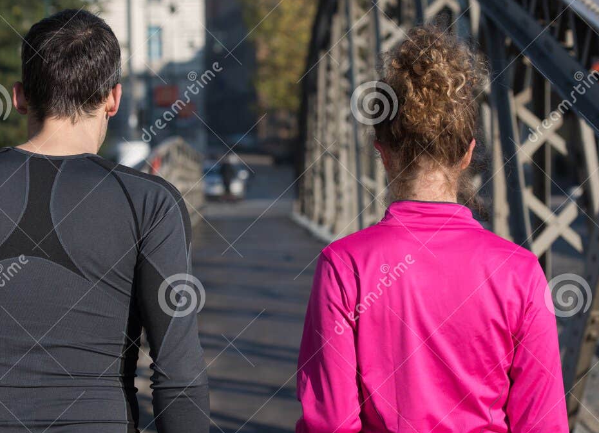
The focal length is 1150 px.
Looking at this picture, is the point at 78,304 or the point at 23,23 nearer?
the point at 78,304

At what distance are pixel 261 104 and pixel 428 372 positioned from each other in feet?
170

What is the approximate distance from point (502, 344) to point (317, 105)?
56.0 ft

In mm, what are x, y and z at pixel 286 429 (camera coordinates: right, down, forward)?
(-80, 1293, 6982)

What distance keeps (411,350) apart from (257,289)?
10655mm

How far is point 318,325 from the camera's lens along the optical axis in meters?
2.18

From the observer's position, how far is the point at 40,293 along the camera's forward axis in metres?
2.29

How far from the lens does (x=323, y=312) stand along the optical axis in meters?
2.17

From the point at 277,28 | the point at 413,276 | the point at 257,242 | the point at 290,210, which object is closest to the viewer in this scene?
the point at 413,276

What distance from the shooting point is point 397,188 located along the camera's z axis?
2.31m

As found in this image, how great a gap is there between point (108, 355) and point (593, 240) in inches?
136

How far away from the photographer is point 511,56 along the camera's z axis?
694 cm

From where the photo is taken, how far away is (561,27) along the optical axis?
5.69 metres

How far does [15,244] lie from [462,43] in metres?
1.01

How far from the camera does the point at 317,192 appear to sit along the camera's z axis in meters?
21.0

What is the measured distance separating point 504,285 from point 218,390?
19.8 feet

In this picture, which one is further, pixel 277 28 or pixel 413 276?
pixel 277 28

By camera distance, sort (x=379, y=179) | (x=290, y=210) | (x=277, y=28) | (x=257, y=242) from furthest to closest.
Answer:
(x=277, y=28) → (x=290, y=210) → (x=257, y=242) → (x=379, y=179)

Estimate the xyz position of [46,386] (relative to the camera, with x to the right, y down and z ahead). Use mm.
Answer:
(-504, 340, 2286)

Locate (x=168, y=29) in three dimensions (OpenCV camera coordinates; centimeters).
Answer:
(-642, -915, 5622)

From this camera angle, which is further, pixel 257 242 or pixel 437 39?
pixel 257 242

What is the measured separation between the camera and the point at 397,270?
2156mm

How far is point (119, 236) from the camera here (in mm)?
2347
